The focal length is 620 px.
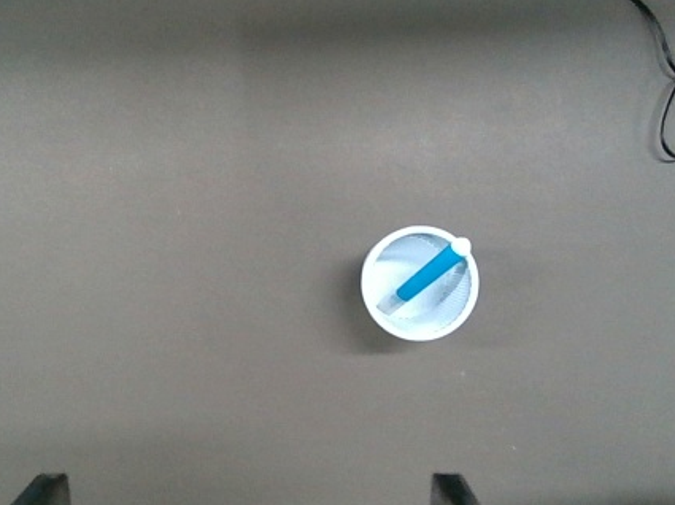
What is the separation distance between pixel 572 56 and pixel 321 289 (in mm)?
315

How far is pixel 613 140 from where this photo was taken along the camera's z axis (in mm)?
593

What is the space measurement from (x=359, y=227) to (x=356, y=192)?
0.108 ft

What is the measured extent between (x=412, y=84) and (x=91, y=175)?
0.316 metres

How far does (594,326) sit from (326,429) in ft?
0.887

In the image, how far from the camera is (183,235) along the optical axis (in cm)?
58.1

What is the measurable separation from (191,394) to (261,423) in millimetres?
73

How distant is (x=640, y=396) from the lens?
59.8 centimetres

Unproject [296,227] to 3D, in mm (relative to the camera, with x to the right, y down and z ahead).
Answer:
(-40, -23, 584)

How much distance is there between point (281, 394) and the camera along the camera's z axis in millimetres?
586

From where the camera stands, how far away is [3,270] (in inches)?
22.64

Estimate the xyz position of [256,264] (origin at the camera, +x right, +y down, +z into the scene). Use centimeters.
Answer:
(-7.8, 1.2, 58.4)

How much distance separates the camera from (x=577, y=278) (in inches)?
23.40

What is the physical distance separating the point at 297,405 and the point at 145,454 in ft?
0.522

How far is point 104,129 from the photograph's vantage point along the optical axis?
57.7 centimetres

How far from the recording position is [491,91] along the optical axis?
1.932 feet

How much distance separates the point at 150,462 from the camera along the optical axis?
58.3 centimetres

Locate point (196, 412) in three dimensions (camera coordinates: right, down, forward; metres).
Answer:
(-0.138, 0.156, 0.584)
